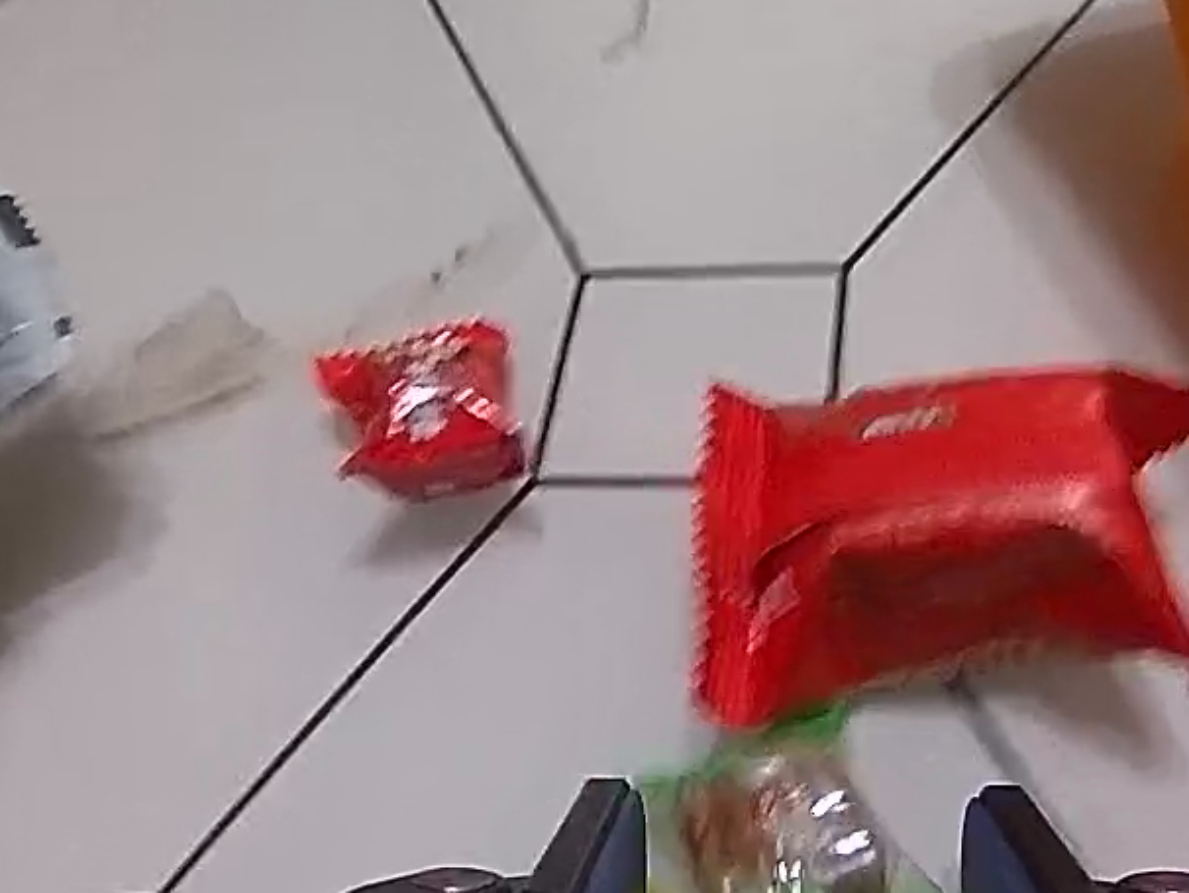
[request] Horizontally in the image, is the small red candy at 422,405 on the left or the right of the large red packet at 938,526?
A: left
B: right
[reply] A
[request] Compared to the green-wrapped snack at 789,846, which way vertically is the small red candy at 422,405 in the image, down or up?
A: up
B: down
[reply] A
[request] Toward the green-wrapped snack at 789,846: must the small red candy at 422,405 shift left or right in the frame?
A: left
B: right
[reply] B
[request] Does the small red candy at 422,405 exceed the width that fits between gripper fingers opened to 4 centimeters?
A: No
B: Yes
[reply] A
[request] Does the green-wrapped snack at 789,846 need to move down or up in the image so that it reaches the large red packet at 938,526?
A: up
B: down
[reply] A
